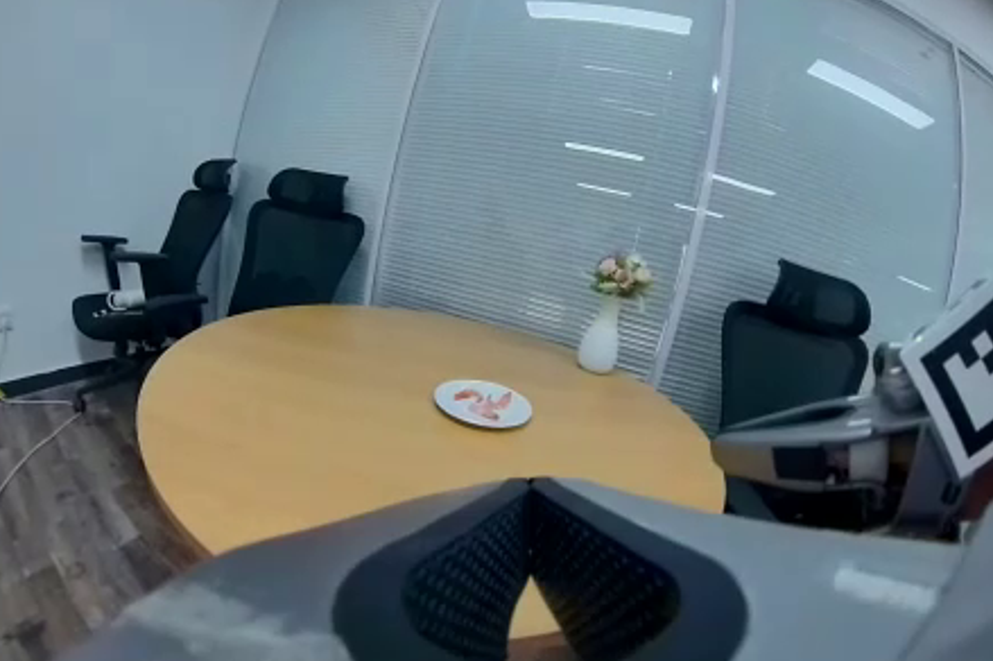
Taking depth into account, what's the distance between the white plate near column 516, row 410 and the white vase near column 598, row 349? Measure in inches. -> 14.7 in
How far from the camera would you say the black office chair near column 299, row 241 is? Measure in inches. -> 45.1 in
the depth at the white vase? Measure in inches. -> 32.3 in
